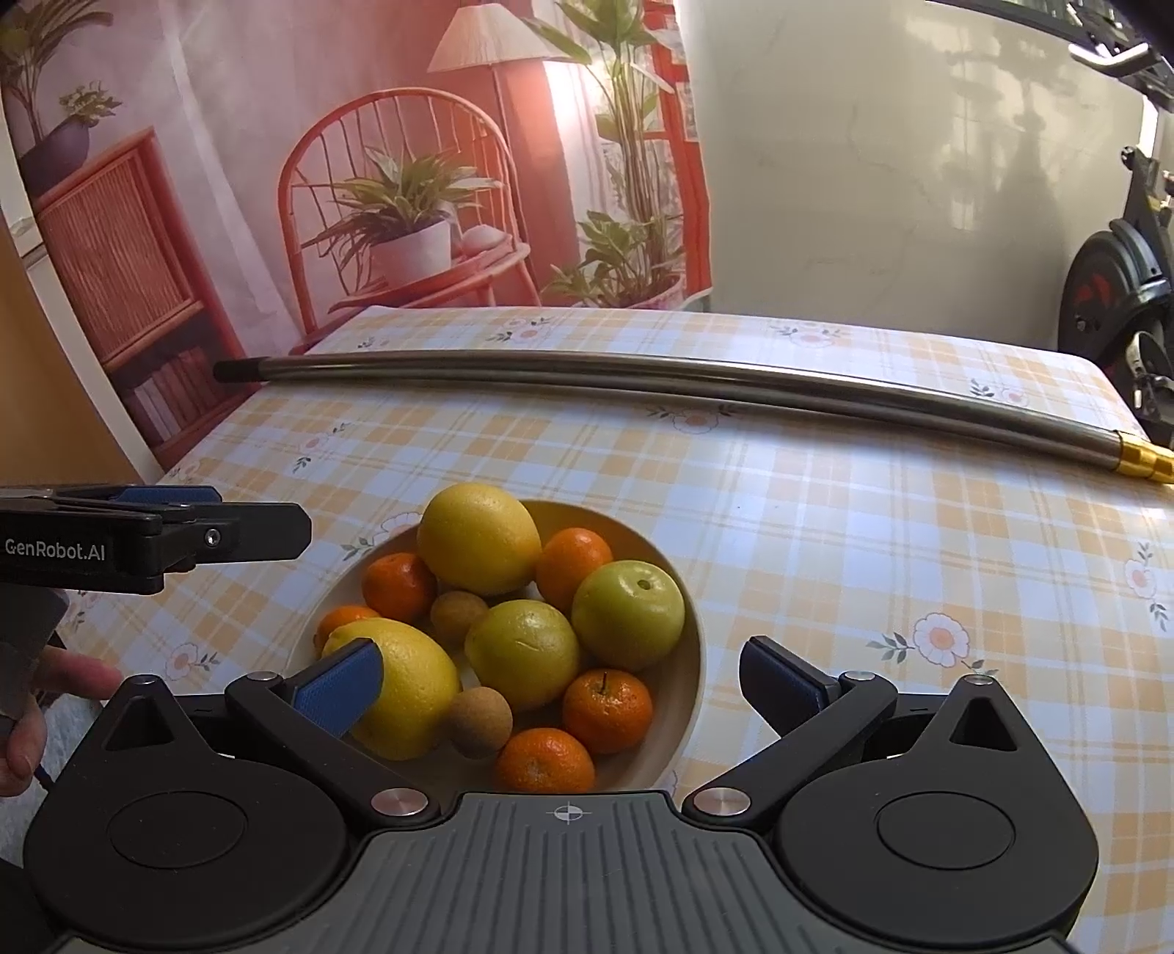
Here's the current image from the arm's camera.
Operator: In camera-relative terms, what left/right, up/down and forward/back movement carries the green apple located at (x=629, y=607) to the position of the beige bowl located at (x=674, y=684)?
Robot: 18 mm right / 31 mm down / 3 mm back
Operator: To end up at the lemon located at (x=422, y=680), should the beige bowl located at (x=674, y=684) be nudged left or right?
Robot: left
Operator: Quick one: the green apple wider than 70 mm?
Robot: no
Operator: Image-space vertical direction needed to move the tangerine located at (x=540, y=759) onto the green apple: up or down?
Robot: up
